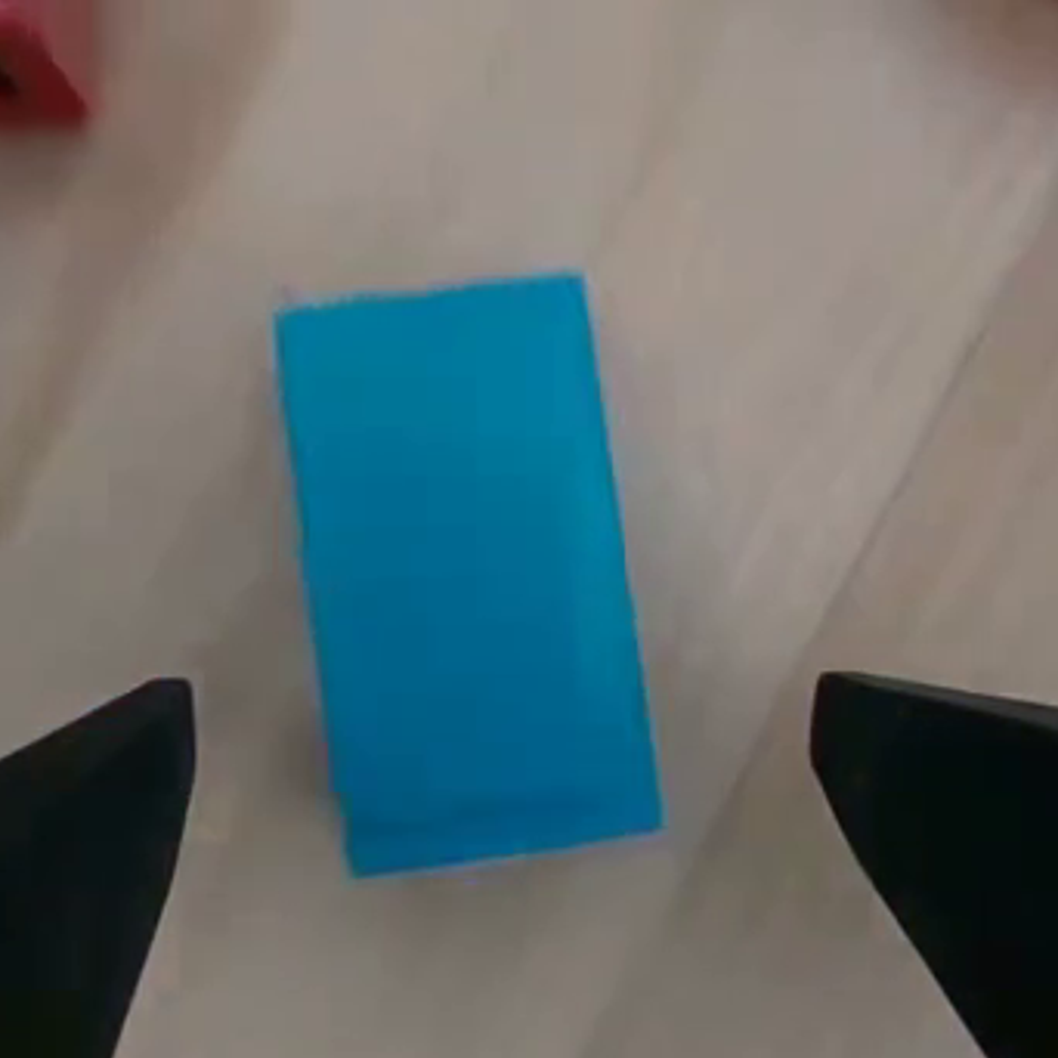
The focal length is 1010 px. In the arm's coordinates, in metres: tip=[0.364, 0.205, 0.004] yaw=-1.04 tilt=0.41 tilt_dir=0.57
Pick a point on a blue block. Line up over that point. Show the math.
Blue block: pixel (465, 576)
Going straight down, the gripper lands at: (520, 725)
Error right in the picture ≈ -0.006 m
Error up in the picture ≈ 0.015 m
Picture right, in the arm's axes = (cos(yaw), sin(yaw)) = (cos(-1.04), sin(-1.04)) = (0.506, -0.862)
Picture up, in the arm's axes = (-sin(yaw), cos(yaw)) = (0.862, 0.506)
Move = error right × picture right + error up × picture up = -0.006 × (0.506, -0.862) + 0.015 × (0.862, 0.506) = (0.010, 0.013) m
Goal = tip + move = (0.364, 0.205) + (0.010, 0.013) = (0.374, 0.218) m
Distance to move = √(0.010² + 0.013²) = 0.016 m
Lined up to begin with (within 0.02 m)? 0.016 < 0.02, so yes
